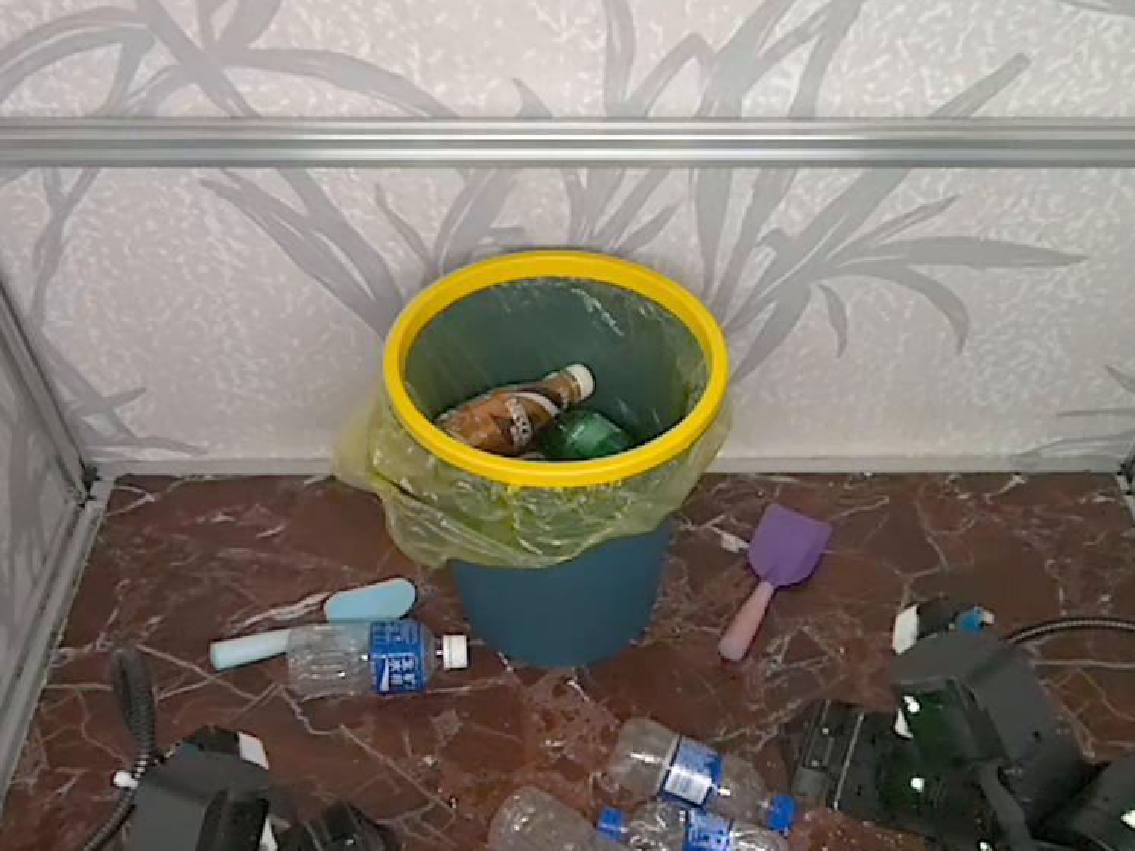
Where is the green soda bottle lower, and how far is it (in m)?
(566, 436), 1.031 m
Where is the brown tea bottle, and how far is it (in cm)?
(495, 422), 97.8 cm
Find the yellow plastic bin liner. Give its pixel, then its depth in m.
(463, 522), 0.881 m
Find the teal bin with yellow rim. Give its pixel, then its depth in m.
(600, 612), 1.113 m
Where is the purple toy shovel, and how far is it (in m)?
(788, 545), 1.167 m
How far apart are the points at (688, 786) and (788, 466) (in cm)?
47.1
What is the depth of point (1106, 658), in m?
1.086
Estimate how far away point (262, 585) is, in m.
1.145
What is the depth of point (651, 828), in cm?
95.1
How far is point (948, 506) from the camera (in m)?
1.215
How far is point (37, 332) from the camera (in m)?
1.127
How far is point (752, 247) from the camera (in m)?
1.086
